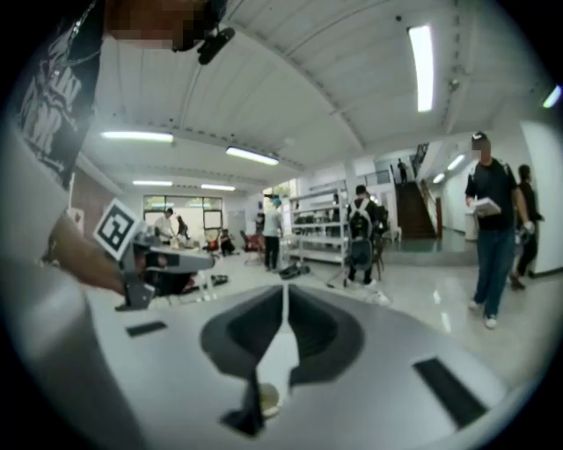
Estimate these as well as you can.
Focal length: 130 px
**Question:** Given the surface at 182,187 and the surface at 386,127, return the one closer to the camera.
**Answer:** the surface at 386,127

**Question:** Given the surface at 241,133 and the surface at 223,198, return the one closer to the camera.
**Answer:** the surface at 241,133

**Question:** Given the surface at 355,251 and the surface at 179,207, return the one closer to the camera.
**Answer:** the surface at 355,251

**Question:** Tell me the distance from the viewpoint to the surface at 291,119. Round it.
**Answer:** 203cm

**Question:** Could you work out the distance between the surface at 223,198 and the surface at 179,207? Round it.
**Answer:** 204cm

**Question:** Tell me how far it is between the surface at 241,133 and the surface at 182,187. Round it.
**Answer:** 426cm

